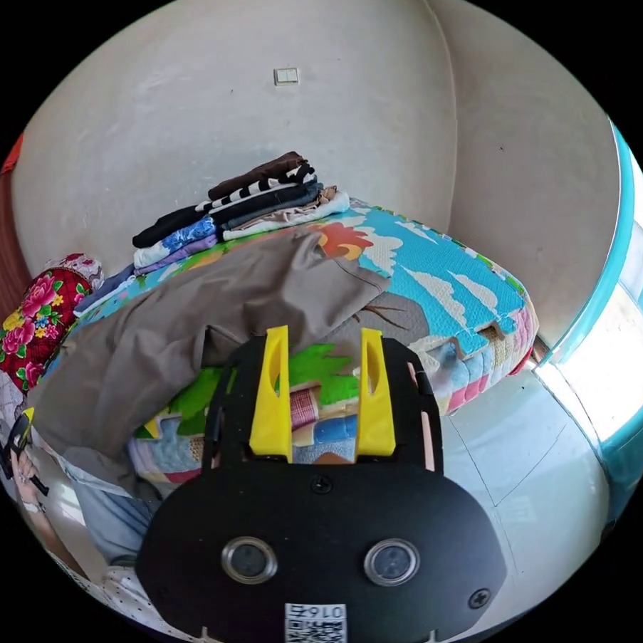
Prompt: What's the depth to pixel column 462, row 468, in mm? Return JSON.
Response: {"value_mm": 751}

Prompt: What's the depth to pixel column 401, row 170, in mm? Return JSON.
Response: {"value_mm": 1215}

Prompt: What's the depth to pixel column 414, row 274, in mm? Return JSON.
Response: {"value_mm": 404}

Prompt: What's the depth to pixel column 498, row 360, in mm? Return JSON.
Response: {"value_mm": 276}

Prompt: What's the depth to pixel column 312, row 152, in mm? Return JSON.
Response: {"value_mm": 1029}

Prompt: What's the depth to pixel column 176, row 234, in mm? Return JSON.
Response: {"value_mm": 733}

